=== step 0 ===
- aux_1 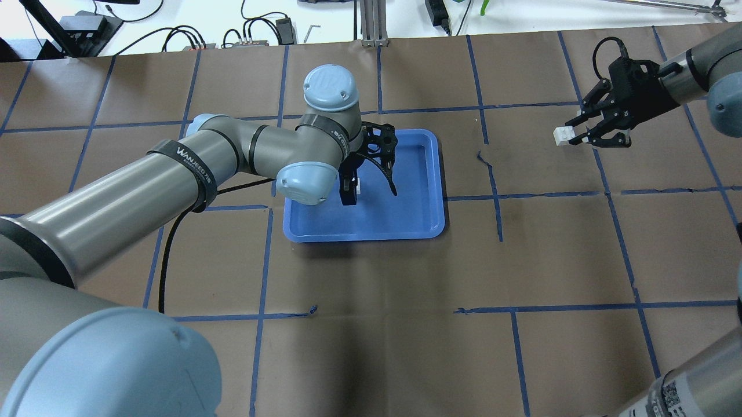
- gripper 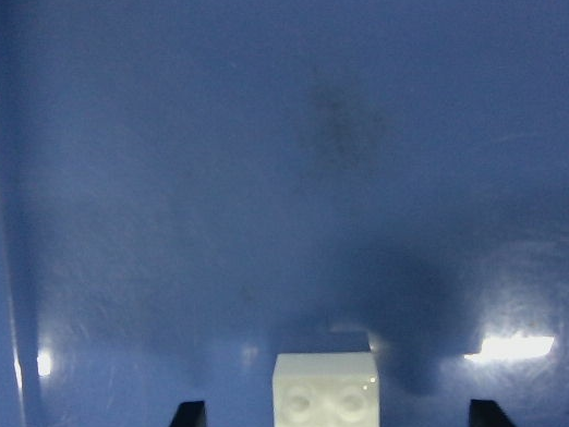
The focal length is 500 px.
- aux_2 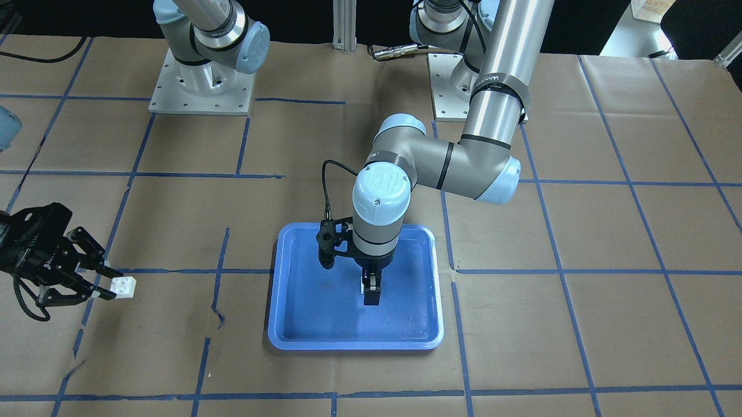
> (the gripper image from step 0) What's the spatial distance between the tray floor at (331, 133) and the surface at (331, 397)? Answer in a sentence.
The tray floor at (331, 133) and the surface at (331, 397) are 0.085 m apart.
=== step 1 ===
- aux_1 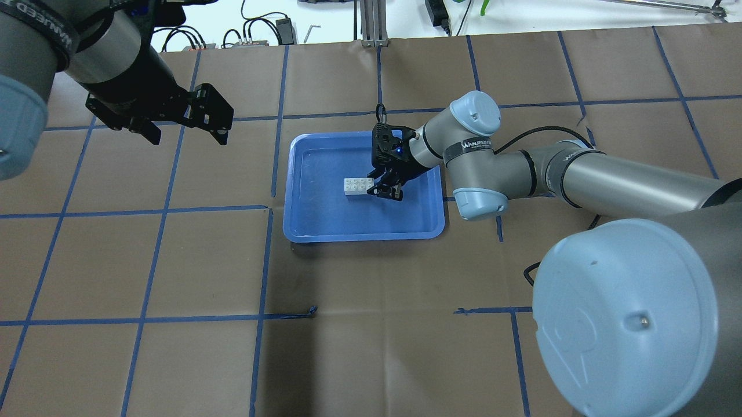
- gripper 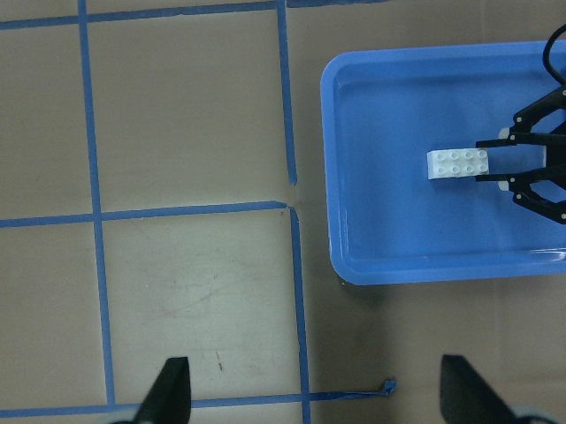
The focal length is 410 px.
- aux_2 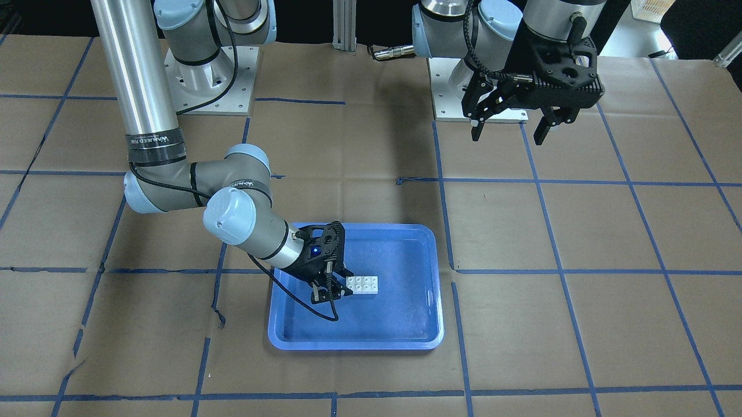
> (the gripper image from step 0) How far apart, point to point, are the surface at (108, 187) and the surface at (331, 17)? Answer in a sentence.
The straight-line distance between the surface at (108, 187) and the surface at (331, 17) is 0.094 m.
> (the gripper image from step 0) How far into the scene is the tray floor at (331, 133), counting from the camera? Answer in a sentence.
Measured from the camera, the tray floor at (331, 133) is 0.169 m away.
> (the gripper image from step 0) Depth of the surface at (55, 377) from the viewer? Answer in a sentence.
The camera sees the surface at (55, 377) at a depth of 0.185 m.
